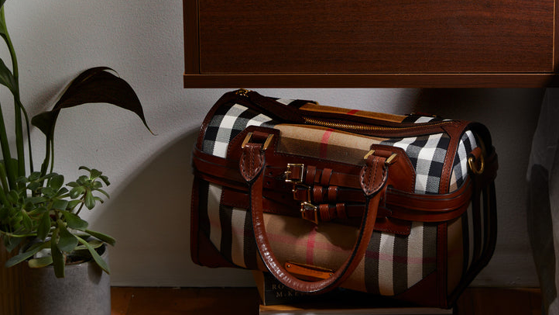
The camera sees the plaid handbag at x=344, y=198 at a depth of 174 cm.
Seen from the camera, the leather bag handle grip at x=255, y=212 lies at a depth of 175 cm.
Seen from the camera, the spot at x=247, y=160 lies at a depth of 177 cm.
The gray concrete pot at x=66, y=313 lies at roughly 184 cm from the camera.
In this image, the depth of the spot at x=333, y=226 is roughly 176 cm.
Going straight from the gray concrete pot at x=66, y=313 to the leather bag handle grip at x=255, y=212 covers 29 cm.
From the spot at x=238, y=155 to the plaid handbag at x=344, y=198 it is 14 cm.
